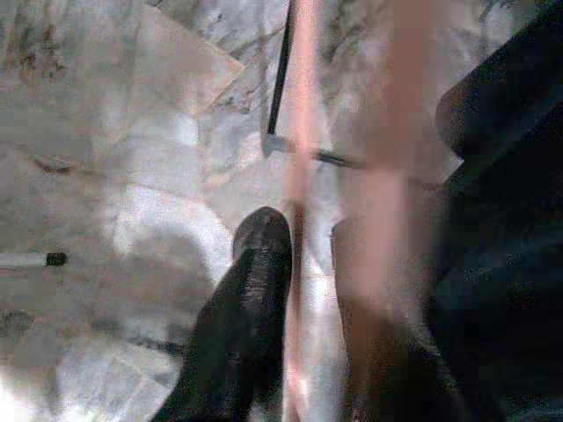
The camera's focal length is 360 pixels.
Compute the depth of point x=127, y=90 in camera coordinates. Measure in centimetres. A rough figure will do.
79

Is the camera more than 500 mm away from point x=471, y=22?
Yes

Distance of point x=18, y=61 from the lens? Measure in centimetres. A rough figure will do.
79

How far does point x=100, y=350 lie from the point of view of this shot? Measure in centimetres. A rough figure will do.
63

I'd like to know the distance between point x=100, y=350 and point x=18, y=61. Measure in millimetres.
657

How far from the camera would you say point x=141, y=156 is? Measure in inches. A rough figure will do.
29

